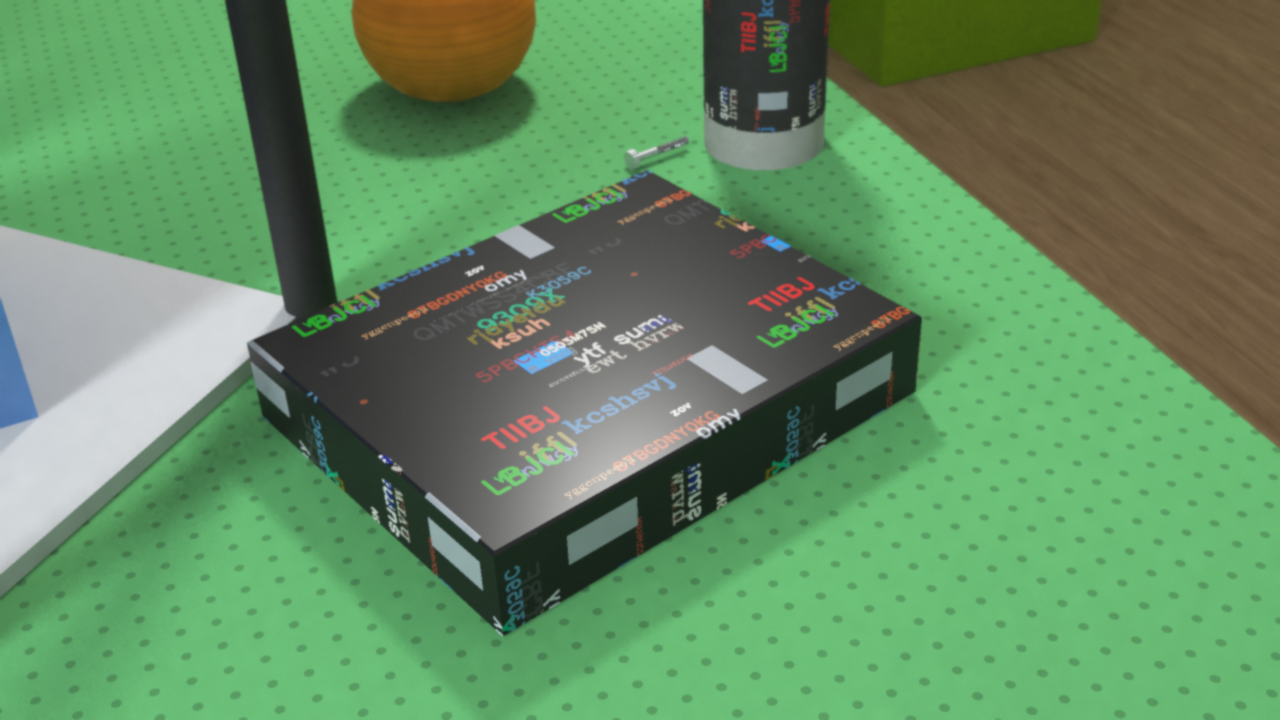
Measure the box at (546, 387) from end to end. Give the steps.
Physical size ≈ 14.9 cm
Endpoints: (355, 501), (786, 245)
Apparent size = √((786 − 355)² + (501 − 245)²) = 501 px
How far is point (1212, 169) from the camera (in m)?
1.819
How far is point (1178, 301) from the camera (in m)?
1.595
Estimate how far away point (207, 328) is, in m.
0.482
